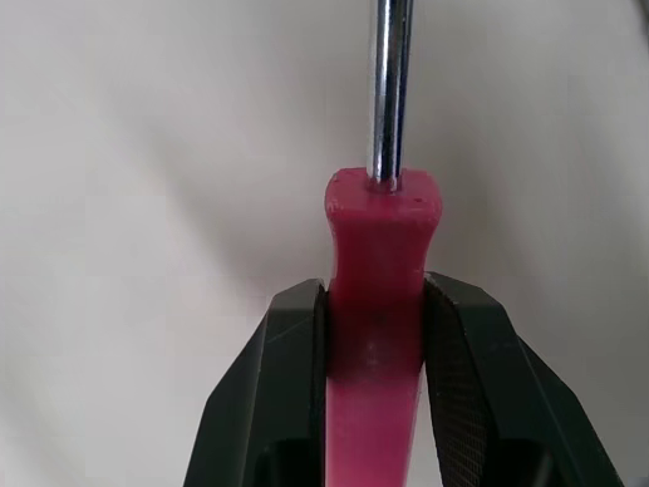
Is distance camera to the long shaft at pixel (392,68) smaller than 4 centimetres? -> no
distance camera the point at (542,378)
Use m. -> Maybe 0.065 metres.
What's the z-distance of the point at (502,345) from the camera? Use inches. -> It's 2.7 inches away.
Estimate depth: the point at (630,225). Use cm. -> It's 15.2 centimetres away.
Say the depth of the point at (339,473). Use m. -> Looks like 0.103 metres.
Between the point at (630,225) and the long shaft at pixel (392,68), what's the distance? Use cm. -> Estimated: 11.5 centimetres.
